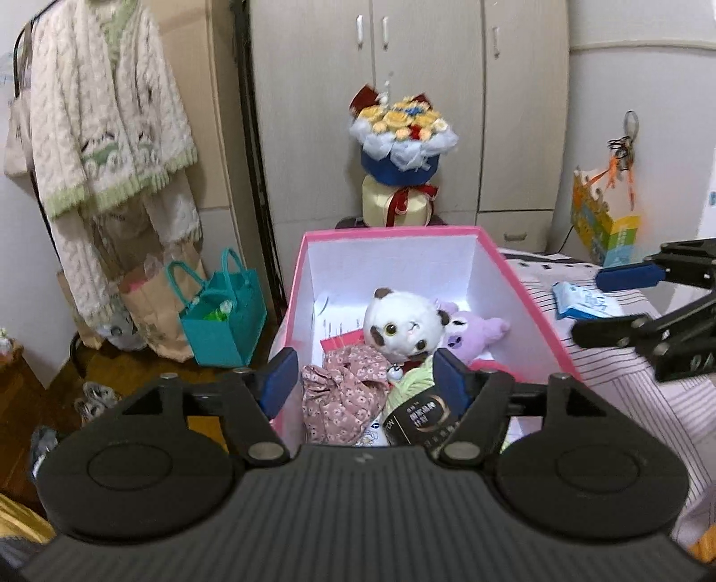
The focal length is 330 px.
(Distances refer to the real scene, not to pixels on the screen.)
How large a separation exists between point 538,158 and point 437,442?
1145 millimetres

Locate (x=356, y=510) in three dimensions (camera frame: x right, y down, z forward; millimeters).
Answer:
(-1, 38, 45)

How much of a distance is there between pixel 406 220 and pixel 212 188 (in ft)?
2.36

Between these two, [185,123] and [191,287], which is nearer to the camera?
[185,123]

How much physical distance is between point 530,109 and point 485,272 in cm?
91.4

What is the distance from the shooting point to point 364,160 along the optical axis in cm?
81.4

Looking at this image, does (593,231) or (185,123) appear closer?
(593,231)

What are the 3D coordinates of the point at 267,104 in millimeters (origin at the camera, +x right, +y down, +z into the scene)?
(-281, -511, 876)

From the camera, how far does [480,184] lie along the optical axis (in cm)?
107.0

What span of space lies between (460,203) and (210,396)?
112.6cm

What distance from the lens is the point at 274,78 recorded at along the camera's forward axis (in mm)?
837

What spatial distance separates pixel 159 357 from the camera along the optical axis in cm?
120.5

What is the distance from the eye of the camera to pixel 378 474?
0.05 m

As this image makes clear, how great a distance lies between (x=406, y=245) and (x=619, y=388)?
0.32 m

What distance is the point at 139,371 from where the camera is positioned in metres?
1.13

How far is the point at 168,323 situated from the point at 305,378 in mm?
896

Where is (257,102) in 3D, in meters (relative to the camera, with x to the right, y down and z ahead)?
(-0.313, -0.517, 0.870)

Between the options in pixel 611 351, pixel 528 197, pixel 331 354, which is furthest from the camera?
pixel 528 197

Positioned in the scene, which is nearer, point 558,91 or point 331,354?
point 331,354

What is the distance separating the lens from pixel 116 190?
670 mm

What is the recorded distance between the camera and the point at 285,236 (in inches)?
43.71

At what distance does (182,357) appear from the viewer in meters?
1.01

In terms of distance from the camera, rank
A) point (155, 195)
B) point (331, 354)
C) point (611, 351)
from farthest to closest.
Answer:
1. point (155, 195)
2. point (611, 351)
3. point (331, 354)
